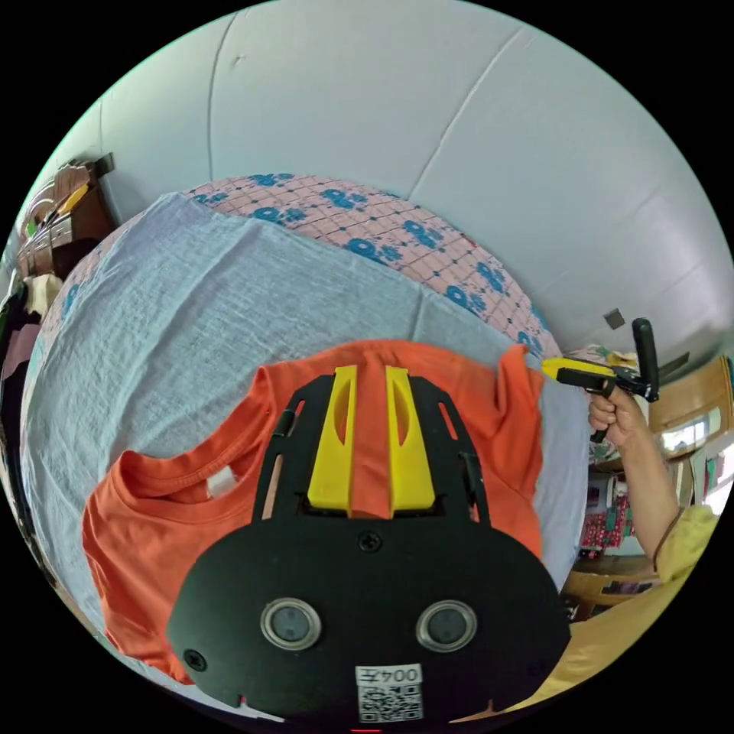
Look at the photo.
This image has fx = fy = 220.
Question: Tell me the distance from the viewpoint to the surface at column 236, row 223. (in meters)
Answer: approximately 0.30 m

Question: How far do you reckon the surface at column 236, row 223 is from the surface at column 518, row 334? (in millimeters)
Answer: approximately 663 mm

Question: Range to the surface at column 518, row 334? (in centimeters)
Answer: approximately 46 cm

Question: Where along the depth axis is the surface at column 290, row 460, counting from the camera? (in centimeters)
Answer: approximately 7 cm

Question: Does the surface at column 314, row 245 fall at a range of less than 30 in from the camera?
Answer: yes

